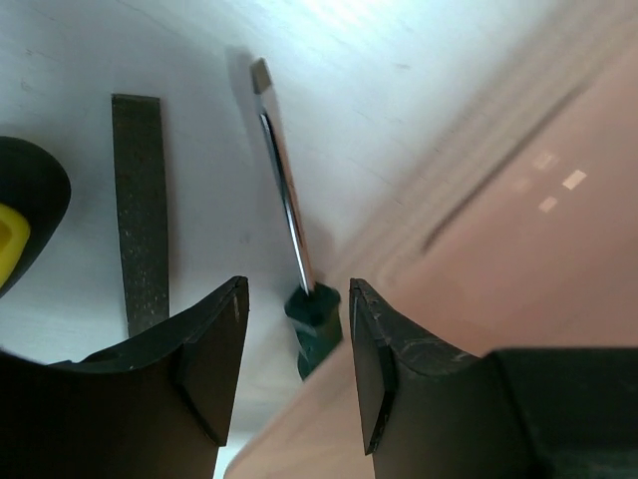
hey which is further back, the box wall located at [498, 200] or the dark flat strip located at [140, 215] the box wall
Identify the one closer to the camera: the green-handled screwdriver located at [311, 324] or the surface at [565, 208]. the green-handled screwdriver located at [311, 324]
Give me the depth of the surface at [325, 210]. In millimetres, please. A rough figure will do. 157 mm
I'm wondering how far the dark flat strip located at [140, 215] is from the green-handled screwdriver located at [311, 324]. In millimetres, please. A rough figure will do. 84 mm
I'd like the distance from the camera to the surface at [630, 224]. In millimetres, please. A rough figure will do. 235 mm
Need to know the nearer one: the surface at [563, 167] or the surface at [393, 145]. the surface at [393, 145]
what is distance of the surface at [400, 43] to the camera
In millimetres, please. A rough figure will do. 121 mm
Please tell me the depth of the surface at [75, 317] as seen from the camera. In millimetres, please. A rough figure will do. 157 mm
